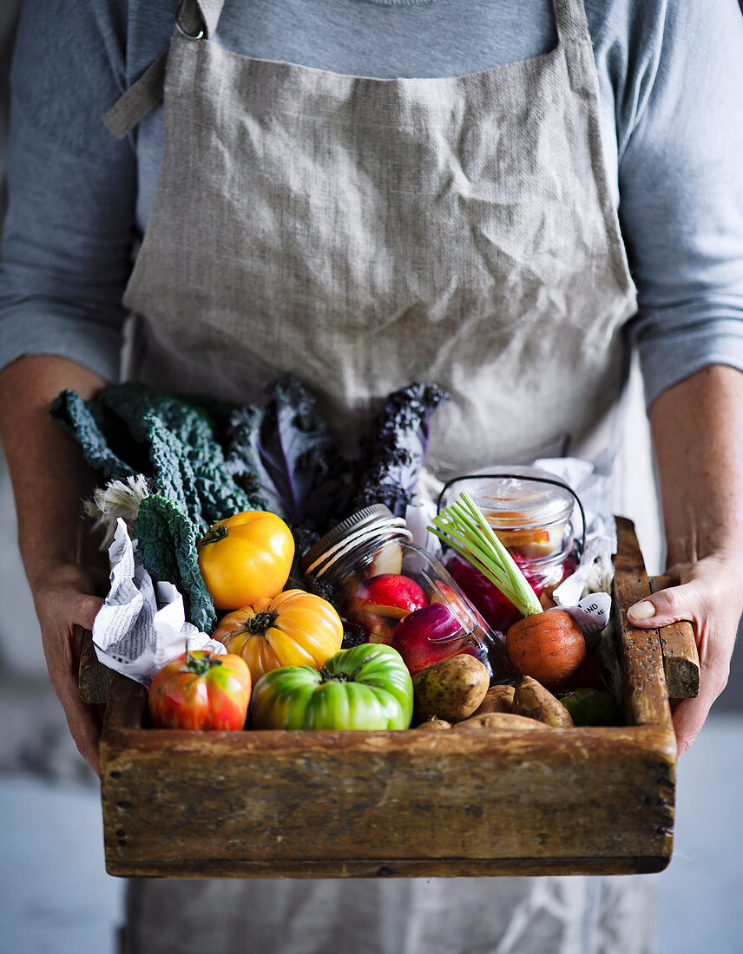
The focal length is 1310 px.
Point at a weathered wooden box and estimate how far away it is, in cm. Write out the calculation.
Location: (401, 788)
Edge pixels: (105, 817), (673, 764)
Span in the image = √((673 - 105)² + (817 - 764)²) = 570 px
Real span ≈ 33.9 cm
Distance from the camera = focal length × real span / span in the image = 1310 × 33.9 / 570 = 77.9 cm
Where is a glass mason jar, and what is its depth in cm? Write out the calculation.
Location: (399, 591)
Edge pixels: (326, 534), (508, 674)
Span in the image = √((508 - 326)² + (674 - 534)²) = 230 px
Real span ≈ 16.1 cm
Distance from the camera = focal length × real span / span in the image = 1310 × 16.1 / 230 = 91.7 cm
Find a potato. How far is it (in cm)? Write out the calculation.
Location: (501, 722)
Edge pixels: (454, 726), (549, 727)
Span in the image = √((549 - 454)² + (727 - 726)²) = 95 px
Real span ≈ 5.8 cm
Distance from the camera = focal length × real span / span in the image = 1310 × 5.8 / 95 = 80.0 cm
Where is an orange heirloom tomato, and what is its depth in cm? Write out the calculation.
Location: (283, 632)
Edge pixels: (213, 638), (342, 627)
Span in the image = √((342 - 213)² + (638 - 627)²) = 129 px
Real span ≈ 8.6 cm
Distance from the camera = focal length × real span / span in the image = 1310 × 8.6 / 129 = 87.3 cm
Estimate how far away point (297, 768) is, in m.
0.76
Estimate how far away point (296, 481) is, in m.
1.09
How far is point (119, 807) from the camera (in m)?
0.77
